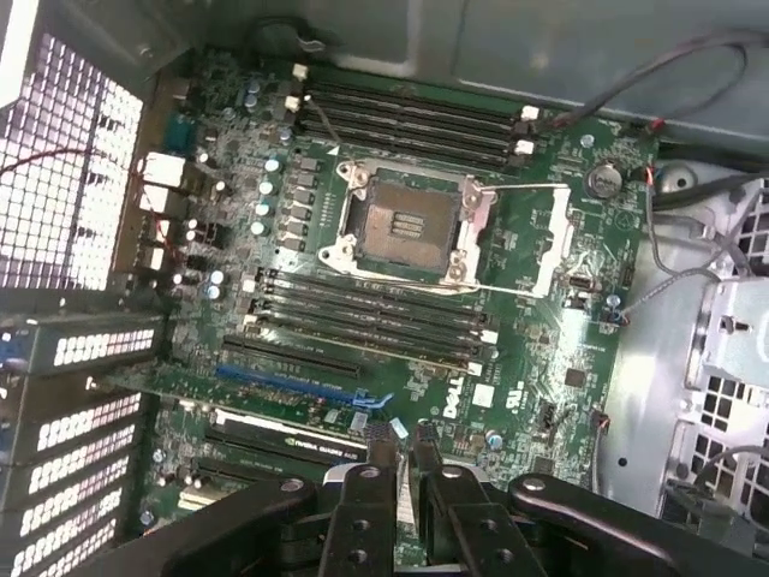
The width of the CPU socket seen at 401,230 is 85 mm.
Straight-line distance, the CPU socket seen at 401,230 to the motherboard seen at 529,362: 115 mm.
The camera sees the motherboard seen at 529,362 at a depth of 295 mm.
